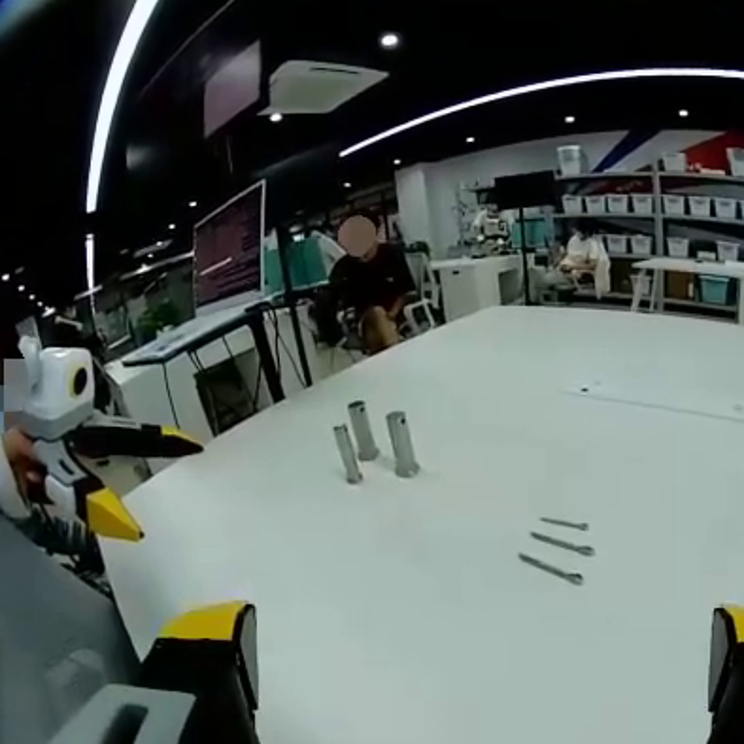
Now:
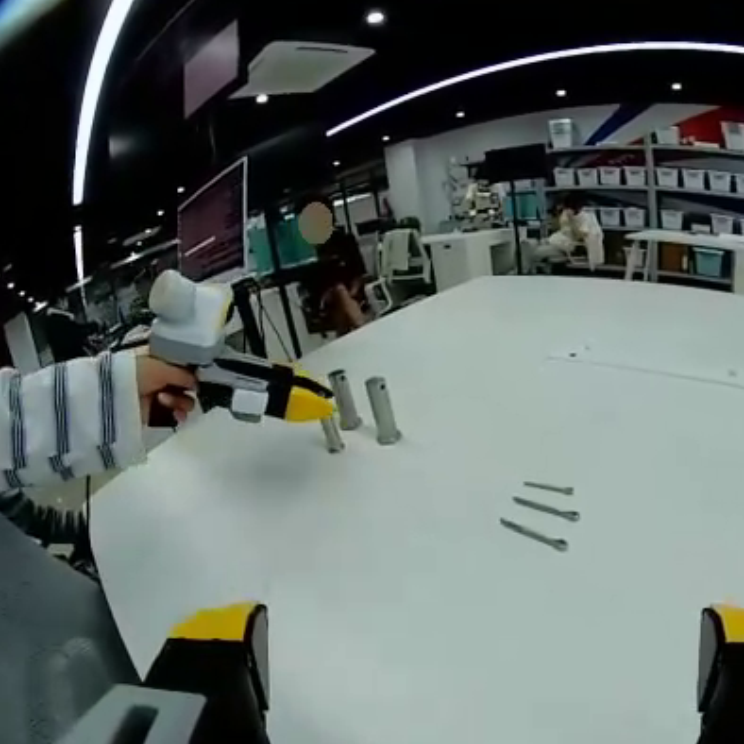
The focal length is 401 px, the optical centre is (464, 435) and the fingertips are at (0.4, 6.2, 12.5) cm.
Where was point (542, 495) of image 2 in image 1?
[558, 530]
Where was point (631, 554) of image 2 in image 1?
[642, 586]
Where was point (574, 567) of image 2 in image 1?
[588, 600]
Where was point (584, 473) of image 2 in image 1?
[597, 508]
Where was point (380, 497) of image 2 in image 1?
[397, 529]
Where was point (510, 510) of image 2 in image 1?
[527, 545]
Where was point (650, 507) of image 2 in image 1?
[660, 541]
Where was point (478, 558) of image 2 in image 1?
[493, 590]
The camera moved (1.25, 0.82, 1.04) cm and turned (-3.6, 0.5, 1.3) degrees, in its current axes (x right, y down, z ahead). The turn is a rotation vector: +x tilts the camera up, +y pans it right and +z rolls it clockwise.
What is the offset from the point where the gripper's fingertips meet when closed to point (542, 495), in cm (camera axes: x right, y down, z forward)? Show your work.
Same point in image 1: (558, 530)
Lens distortion: too large to triangulate
Depth by eye: about 29.8 cm
Right of the camera: about 5.9 cm
Down from the camera: about 4.6 cm
Offset = (right, down, depth) - fingertips = (5.9, 4.6, 29.8) - (0.4, 6.2, 12.5) = (5.5, -1.6, 17.3) cm
Between the fingers? no
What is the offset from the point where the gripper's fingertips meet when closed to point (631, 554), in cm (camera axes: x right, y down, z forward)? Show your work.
Same point in image 1: (642, 586)
Lens distortion: too large to triangulate
Depth by eye: about 23.6 cm
Right of the camera: about 10.8 cm
Down from the camera: about 7.7 cm
Offset = (right, down, depth) - fingertips = (10.8, 7.7, 23.6) - (0.4, 6.2, 12.5) = (10.4, 1.5, 11.1) cm
Between the fingers? no
